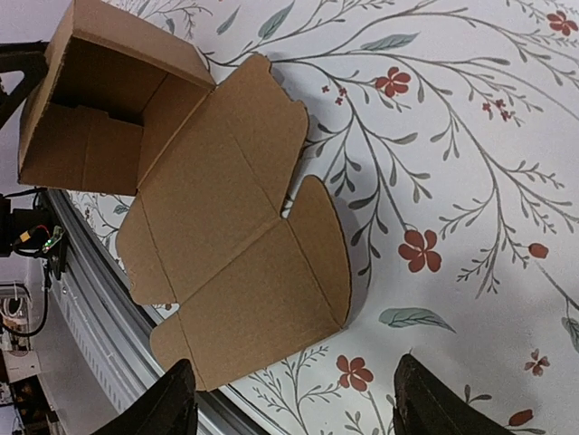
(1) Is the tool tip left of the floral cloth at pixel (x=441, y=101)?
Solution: Yes
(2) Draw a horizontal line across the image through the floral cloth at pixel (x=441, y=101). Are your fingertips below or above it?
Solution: In the image, the fingertips are below the floral cloth at pixel (x=441, y=101).
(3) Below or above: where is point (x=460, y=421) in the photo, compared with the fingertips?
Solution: Point (x=460, y=421) appears below the fingertips in the photo.
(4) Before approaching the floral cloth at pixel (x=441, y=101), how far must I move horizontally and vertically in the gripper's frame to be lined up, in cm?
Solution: Shift 6.2 centimeters right and 8.3 centimeters up.
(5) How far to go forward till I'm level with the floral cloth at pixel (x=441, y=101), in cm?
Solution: 5.9 centimeters ahead.
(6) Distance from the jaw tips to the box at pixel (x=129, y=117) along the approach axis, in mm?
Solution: That'd be 172 millimeters.
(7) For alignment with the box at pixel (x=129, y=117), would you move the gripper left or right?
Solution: Left, I think.
